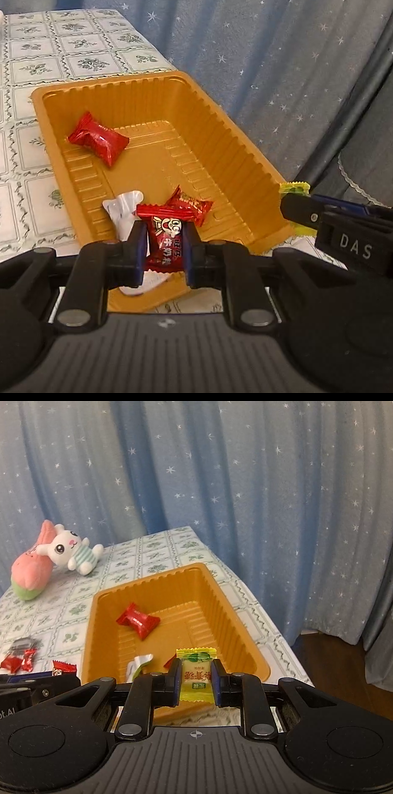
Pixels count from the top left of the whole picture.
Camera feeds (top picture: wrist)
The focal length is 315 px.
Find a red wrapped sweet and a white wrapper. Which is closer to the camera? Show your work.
Red wrapped sweet: pixel (99, 138), depth: about 35.2 cm
White wrapper: pixel (124, 212), depth: about 29.7 cm
Depths: 29.7 < 35.2
Closer to the camera: white wrapper
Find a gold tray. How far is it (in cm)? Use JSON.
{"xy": [259, 155], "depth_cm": 33.4}
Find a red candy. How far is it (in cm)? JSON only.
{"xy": [163, 243], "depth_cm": 14.1}
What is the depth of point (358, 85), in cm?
102.5
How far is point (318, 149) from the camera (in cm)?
126.0
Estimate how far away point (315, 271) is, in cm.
8.2
